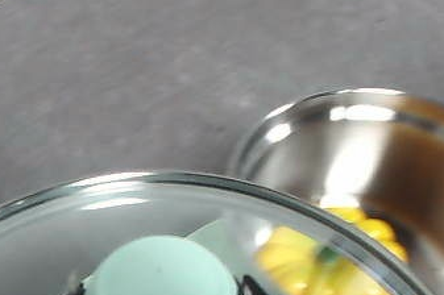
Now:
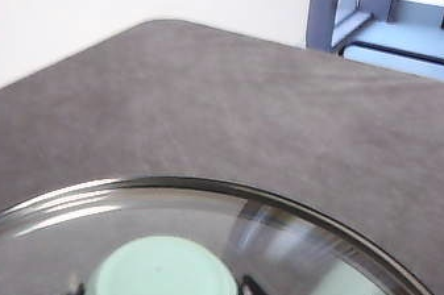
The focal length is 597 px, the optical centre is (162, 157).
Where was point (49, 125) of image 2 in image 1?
out of view
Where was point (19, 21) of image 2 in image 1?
out of view
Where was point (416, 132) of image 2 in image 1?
out of view
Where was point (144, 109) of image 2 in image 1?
out of view
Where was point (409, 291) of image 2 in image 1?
moved
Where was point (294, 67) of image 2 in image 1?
out of view
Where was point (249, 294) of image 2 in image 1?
on the gripper
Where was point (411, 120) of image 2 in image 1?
out of view
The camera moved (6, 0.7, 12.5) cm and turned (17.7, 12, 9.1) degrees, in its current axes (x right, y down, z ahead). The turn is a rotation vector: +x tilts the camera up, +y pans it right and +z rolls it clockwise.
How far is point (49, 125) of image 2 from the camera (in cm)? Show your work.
Same point in image 1: out of view, so can't triangulate
Depth by eye ~ 62.7 cm
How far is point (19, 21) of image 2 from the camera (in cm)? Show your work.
Same point in image 1: out of view, so can't triangulate
Depth by eye ~ 69.7 cm
